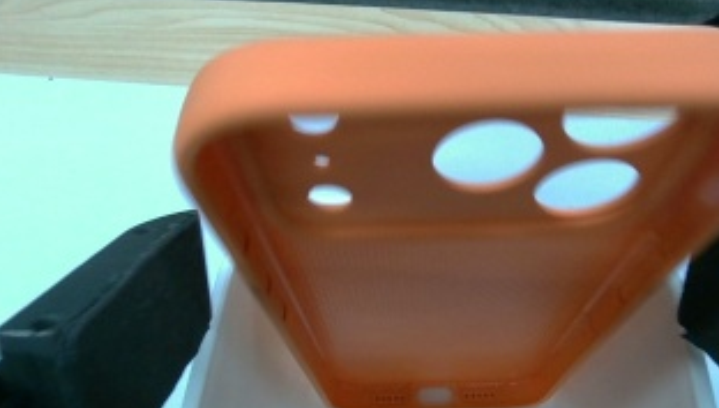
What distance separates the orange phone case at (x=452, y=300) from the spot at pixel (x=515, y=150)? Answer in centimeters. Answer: 14 cm
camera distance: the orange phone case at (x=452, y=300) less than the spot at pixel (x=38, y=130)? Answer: Yep
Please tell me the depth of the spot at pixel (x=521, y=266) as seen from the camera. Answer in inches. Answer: 4 in
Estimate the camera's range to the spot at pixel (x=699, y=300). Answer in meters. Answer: 0.08 m
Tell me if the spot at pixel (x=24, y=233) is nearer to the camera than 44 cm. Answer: Yep
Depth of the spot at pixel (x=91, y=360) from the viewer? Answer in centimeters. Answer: 6 cm
